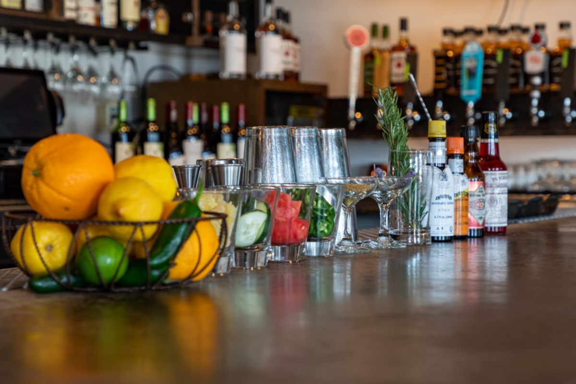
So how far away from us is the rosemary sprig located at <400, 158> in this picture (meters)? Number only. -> 1.72
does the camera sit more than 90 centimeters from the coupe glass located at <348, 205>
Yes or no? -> yes
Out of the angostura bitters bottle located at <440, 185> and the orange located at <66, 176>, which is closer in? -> orange
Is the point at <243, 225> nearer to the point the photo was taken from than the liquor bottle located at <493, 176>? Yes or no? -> yes
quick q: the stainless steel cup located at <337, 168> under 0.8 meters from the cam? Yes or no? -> no
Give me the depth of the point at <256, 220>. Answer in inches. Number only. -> 57
